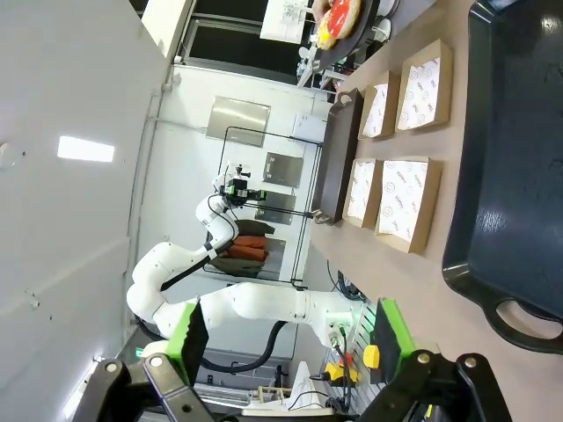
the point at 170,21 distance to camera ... 3.15 metres
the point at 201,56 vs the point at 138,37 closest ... The point at 138,37
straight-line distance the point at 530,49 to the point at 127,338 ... 4.64 metres
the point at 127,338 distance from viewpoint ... 3.77 metres
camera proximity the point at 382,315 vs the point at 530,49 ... The point at 382,315
